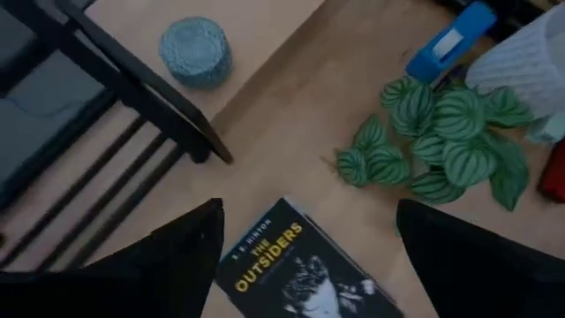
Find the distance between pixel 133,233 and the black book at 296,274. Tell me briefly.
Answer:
The distance separating pixel 133,233 and the black book at 296,274 is roughly 235 millimeters.
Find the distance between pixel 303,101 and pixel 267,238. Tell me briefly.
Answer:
The distance separating pixel 303,101 and pixel 267,238 is roughly 216 millimeters.
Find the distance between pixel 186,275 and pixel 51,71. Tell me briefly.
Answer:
The distance separating pixel 186,275 and pixel 51,71 is roughly 1587 millimeters.
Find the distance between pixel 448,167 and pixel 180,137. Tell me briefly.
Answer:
The distance separating pixel 448,167 and pixel 180,137 is roughly 282 millimeters.
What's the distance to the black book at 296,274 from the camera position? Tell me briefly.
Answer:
From the lens, the black book at 296,274 is about 365 millimeters away.
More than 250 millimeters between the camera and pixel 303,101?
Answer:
Yes
